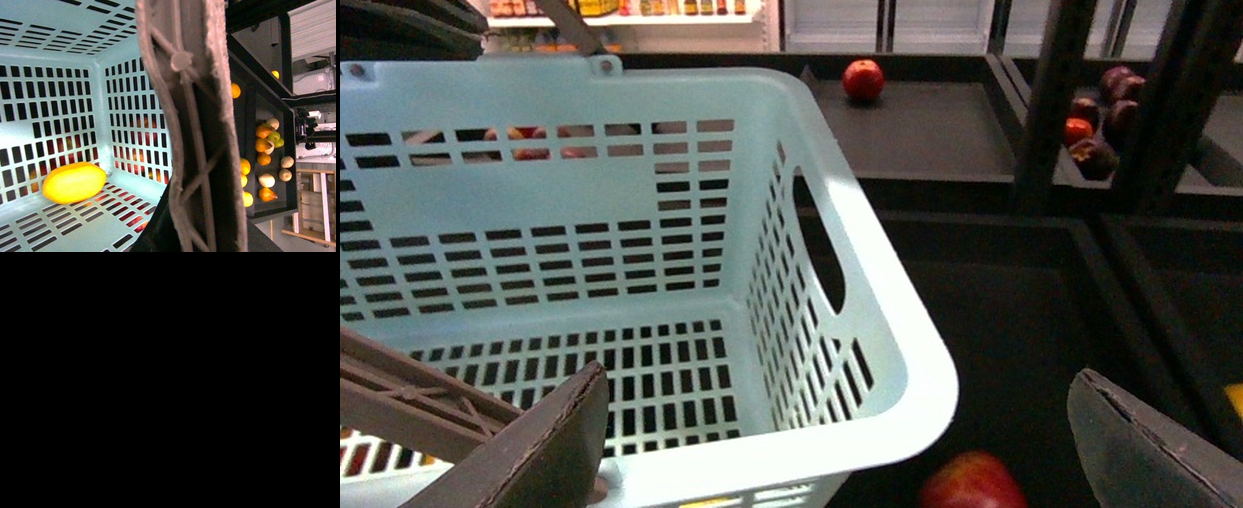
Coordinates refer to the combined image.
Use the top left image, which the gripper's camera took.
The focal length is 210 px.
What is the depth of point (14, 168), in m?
0.262
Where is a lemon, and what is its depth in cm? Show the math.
Location: (74, 181)
Opposite edges: (69, 164), (78, 201)
Size in pixels = sqrt((78 - 69)^2 + (201 - 164)^2) = 38 px
True size: about 5.3 cm
Distance from the camera = focal length * true size / size in pixels = 210 * 5.3 / 38 = 29.3 cm
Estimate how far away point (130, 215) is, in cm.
27.1
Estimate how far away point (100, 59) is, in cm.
31.7
